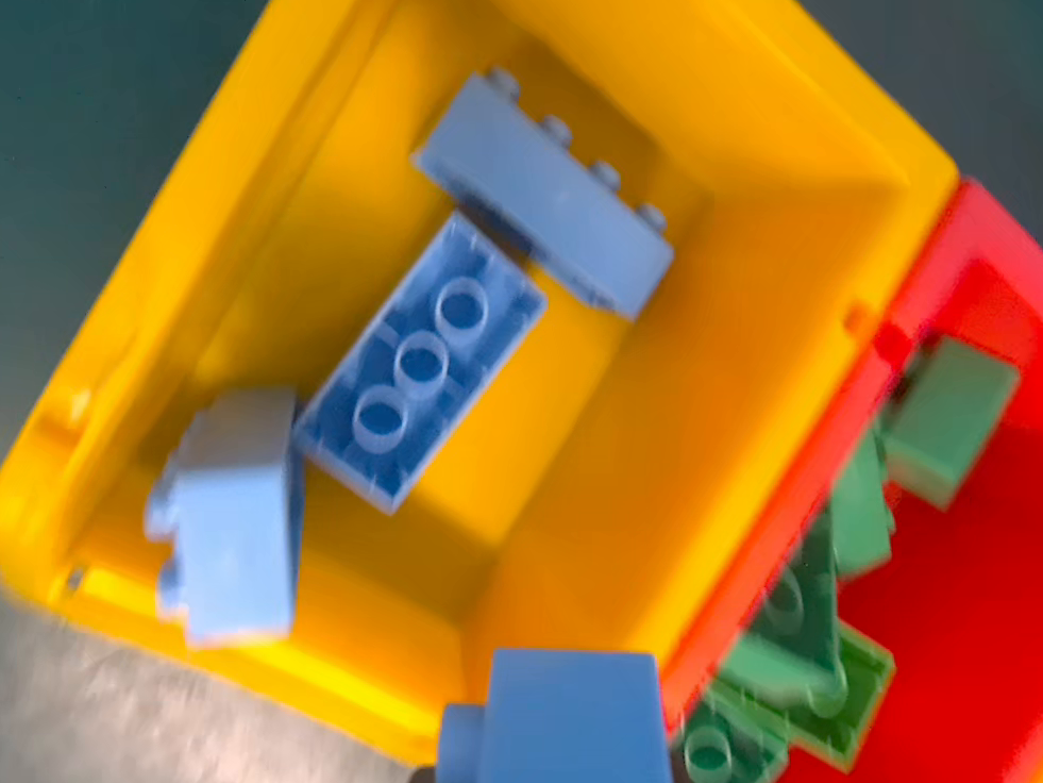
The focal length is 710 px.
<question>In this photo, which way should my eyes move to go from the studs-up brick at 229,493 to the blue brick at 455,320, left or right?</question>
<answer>right</answer>
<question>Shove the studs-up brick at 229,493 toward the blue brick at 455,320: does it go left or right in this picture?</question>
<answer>right</answer>
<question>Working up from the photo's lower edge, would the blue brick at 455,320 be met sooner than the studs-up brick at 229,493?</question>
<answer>no</answer>
